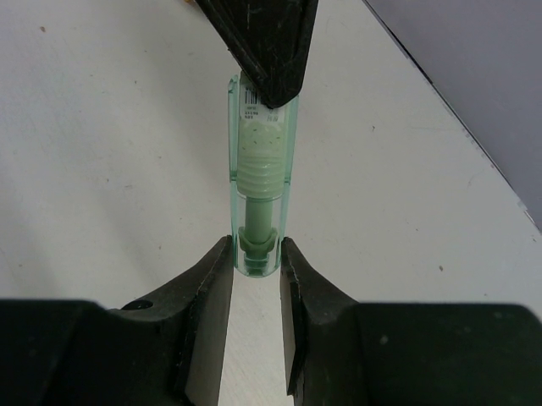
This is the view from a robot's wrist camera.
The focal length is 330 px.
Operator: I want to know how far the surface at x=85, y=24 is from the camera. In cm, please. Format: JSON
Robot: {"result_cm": 36.5}
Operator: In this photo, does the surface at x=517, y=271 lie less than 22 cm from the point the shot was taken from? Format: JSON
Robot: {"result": false}
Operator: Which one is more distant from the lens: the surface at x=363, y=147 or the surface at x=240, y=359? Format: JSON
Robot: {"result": "surface at x=363, y=147"}
